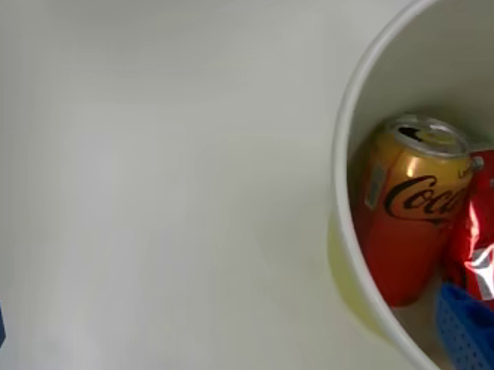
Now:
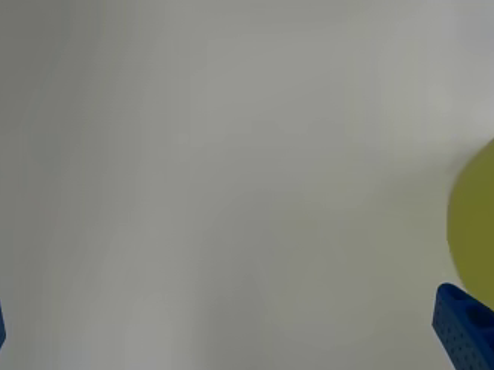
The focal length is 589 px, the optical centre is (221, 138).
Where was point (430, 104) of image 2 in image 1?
[303, 139]
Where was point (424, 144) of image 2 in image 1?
[300, 179]
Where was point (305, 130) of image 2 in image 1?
[188, 184]
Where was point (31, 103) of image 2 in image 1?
out of view
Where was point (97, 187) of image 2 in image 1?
[9, 269]
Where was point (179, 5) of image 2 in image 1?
[65, 87]
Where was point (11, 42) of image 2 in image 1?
out of view
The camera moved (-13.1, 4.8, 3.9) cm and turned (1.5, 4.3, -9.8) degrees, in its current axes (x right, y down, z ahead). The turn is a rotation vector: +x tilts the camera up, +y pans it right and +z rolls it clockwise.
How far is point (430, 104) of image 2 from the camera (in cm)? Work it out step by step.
In image 1: (303, 139)
Lens distortion: small
Corrected for the turn = (303, 139) rotated by (-1.5, -4.3, 9.8) degrees = (256, 164)
Disparity in x = 256 - 430 = -174 px
Pixels from centre = 256 - 221 = 35 px
Depth = (focal length * move right - pixels from centre * move ahead) / disparity = (589 * (-13.1) - 35 * 3.9) / (-174) = (-7715.9 - 136.5) / (-174) = -7852.4 / (-174) = 45.1 cm
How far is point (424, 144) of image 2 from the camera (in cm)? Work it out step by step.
In image 1: (300, 179)
Lens distortion: small
Corrected for the turn = (300, 179) rotated by (-1.5, -4.3, 9.8) degrees = (246, 203)
Disparity in x = 246 - 424 = -178 px
Pixels from centre = 246 - 221 = 25 px
Depth = (focal length * move right - pixels from centre * move ahead) / disparity = (589 * (-13.1) - 25 * 3.9) / (-178) = (-7715.9 - 97.5) / (-178) = -7813.4 / (-178) = 43.9 cm
